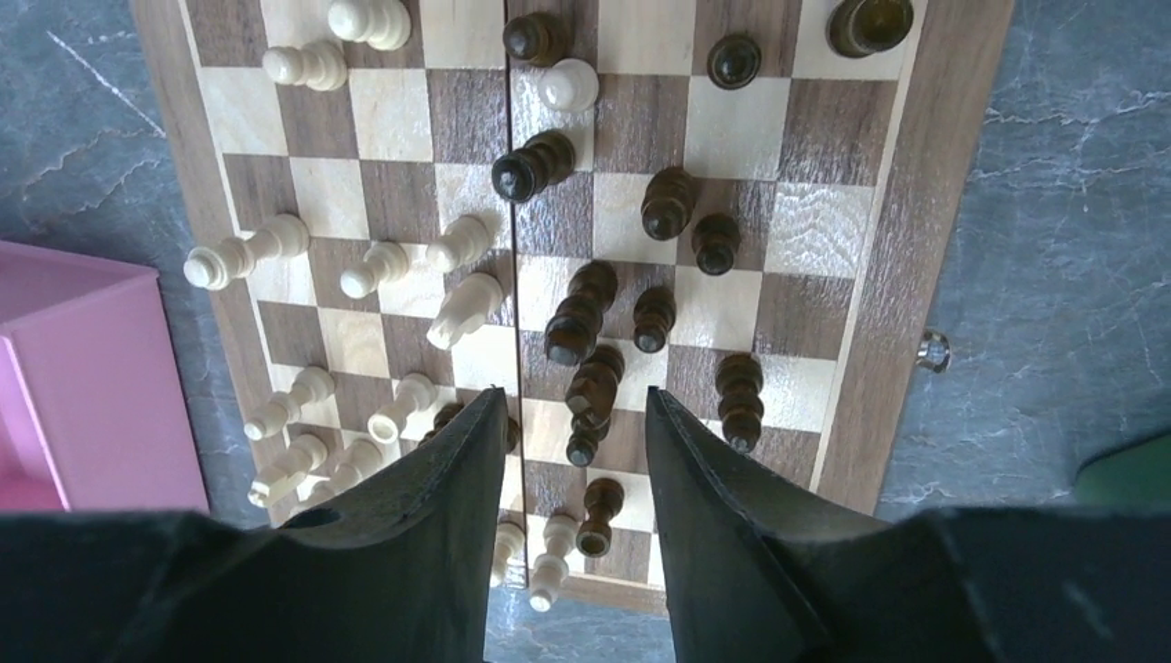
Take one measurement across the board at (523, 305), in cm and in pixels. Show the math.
Real size ≈ 28.5 cm
Edge pixels: (213, 305), (928, 305)
Size in pixels = 928 − 213 = 715 px
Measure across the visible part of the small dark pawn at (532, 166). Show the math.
Real size ≈ 1.2 cm
Edge pixels: (522, 147), (544, 187)
Size in pixels = √((544 − 522)² + (187 − 147)²) = 46 px
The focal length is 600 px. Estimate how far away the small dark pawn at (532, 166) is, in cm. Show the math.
Distance from the camera = focal length × real size ÷ size in pixels = 600 × 1.2 ÷ 46 = 15.7 cm
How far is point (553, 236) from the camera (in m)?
0.213
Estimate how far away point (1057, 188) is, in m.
0.195
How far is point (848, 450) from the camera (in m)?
0.224
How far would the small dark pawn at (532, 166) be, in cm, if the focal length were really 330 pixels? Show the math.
Distance from the camera = focal length × real size ÷ size in pixels = 330 × 1.2 ÷ 46 = 8.6 cm
